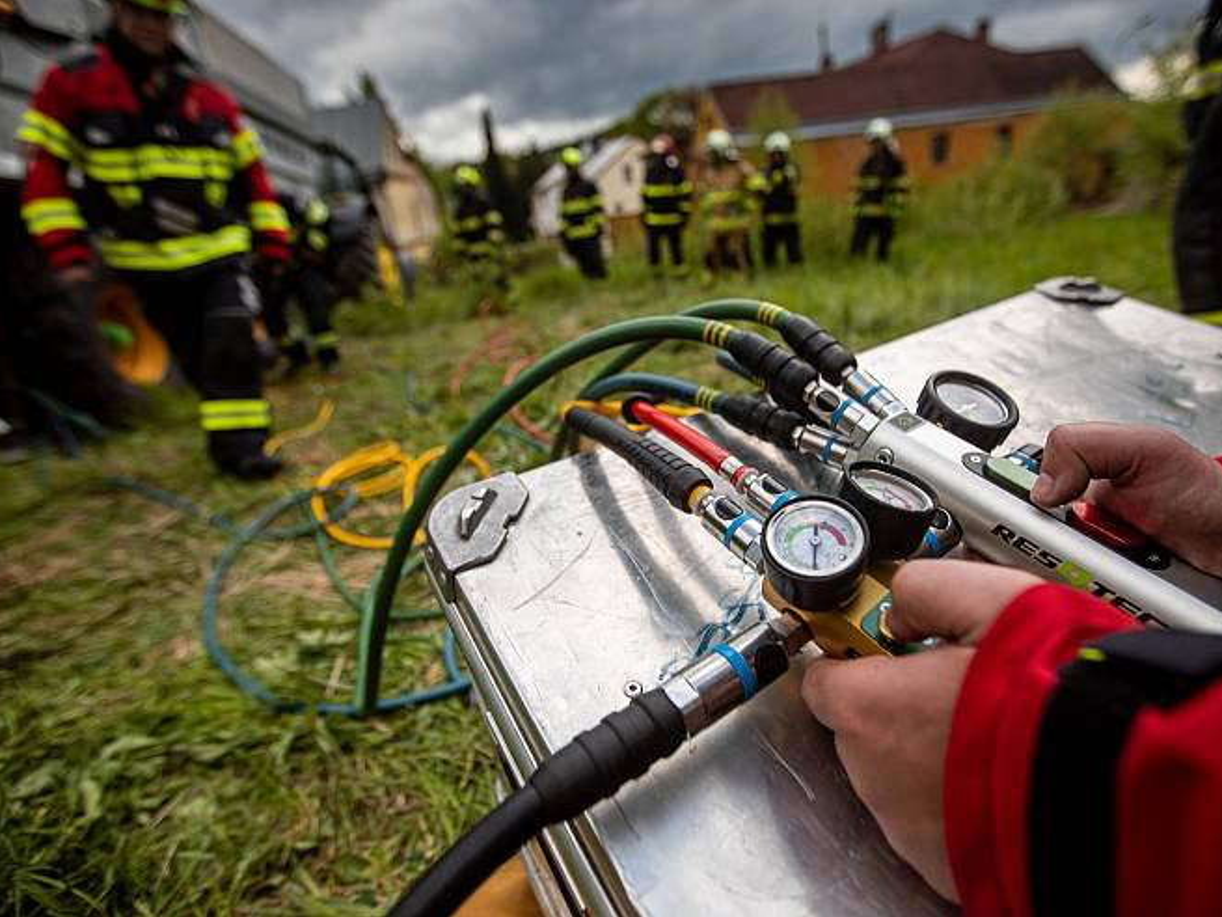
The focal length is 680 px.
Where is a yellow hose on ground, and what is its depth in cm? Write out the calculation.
Location: (379, 485)
Edges: (313, 513), (477, 453)
Size in the image = √((477 - 313)² + (513 - 453)²) = 175 px
Physical size ≈ 56.0 cm
Distance from the camera = focal length × physical size / size in the image = 680 × 56.0 / 175 = 217.6 cm
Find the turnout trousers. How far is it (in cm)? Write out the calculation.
Location: (213, 351)
Edges: (187, 274), (248, 455)
Size in the image = √((248 - 187)² + (455 - 274)²) = 191 px
Physical size ≈ 64.5 cm
Distance from the camera = focal length × physical size / size in the image = 680 × 64.5 / 191 = 229.6 cm
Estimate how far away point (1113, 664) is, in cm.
55.9
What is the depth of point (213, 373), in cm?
228.6
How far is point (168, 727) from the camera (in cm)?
136.7
